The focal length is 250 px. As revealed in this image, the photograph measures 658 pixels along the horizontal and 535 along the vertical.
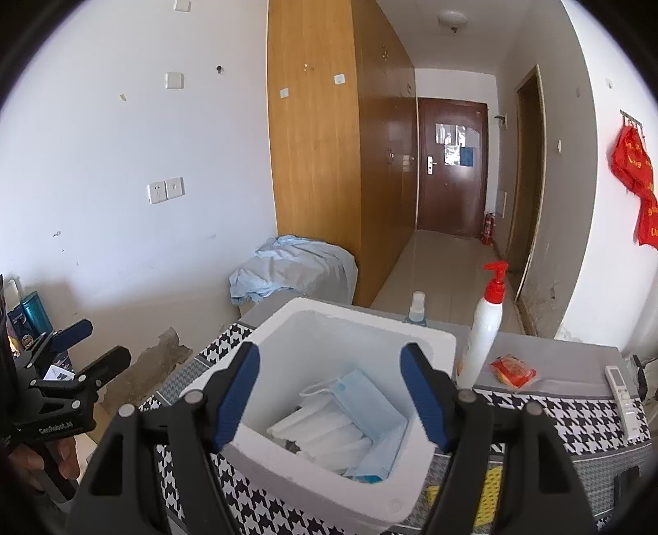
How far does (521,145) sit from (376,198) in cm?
174.7

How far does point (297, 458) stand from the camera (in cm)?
11.8

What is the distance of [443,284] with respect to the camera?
6.989 feet

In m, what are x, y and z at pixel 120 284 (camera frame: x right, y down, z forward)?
(-0.837, 0.019, 0.752)

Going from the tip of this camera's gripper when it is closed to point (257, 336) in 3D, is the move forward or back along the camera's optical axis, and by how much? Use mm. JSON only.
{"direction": "forward", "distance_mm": 95}

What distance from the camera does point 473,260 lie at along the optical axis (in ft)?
8.394

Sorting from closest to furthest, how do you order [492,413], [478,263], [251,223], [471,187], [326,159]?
1. [492,413]
2. [326,159]
3. [251,223]
4. [478,263]
5. [471,187]

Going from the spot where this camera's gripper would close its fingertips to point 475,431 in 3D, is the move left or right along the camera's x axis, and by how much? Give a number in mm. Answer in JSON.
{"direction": "right", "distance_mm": 42}

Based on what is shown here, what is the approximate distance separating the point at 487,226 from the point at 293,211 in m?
2.826

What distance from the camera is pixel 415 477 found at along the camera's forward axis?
10.2 cm

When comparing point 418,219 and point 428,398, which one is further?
point 418,219

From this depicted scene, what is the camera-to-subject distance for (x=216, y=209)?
3.760ft

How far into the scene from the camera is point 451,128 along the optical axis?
8.997 feet

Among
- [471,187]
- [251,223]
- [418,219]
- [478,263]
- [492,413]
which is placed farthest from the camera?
[418,219]

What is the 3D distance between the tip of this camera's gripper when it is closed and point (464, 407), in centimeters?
7.6

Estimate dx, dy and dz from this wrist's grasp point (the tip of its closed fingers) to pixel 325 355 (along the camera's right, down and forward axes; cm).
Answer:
(-0.5, 4.8, 14.6)

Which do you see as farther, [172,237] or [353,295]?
[353,295]

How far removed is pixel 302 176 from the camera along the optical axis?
4.555 ft

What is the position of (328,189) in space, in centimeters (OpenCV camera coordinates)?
(-0.6, -51.2, 136.2)

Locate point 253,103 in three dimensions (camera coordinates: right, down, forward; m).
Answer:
(-0.439, -1.025, 1.152)

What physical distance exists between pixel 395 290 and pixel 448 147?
7.830 feet

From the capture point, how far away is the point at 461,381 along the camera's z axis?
321 millimetres

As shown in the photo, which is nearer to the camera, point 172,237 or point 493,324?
point 493,324

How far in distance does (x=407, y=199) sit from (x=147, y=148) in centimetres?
255.2

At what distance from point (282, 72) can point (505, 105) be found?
105.92 inches

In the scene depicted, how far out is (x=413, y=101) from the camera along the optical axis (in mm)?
2510

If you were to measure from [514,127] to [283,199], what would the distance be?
8.325 feet
